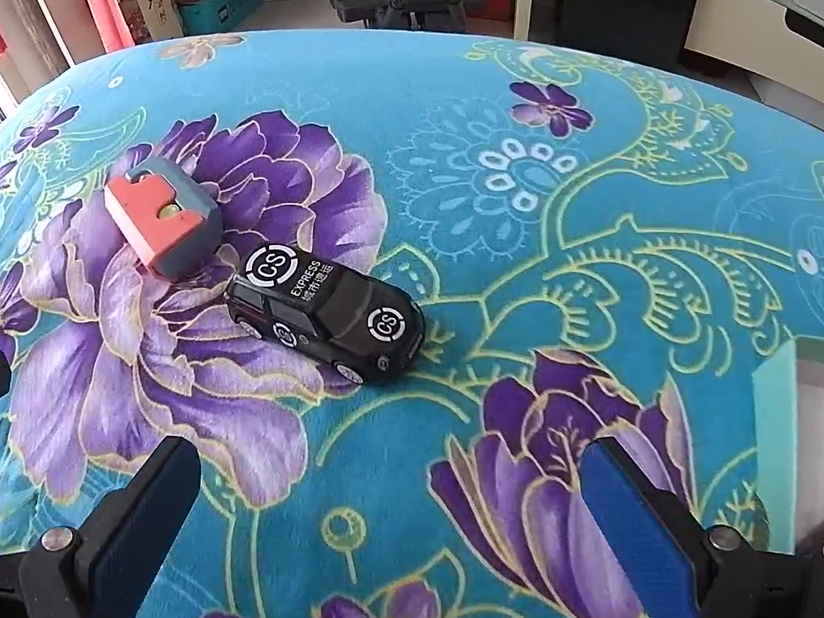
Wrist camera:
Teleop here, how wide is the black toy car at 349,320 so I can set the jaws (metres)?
approx. 0.031 metres
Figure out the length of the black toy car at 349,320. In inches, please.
approx. 2.6 inches
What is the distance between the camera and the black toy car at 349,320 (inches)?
approx. 5.6 inches
